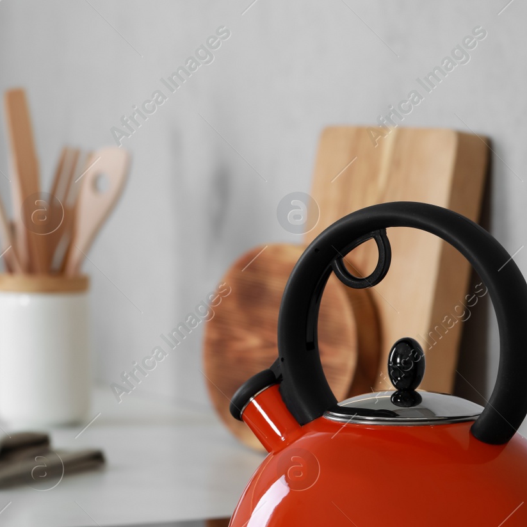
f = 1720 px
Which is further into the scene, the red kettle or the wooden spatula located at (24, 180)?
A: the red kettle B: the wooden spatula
B

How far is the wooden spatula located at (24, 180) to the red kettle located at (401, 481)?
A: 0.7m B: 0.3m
A

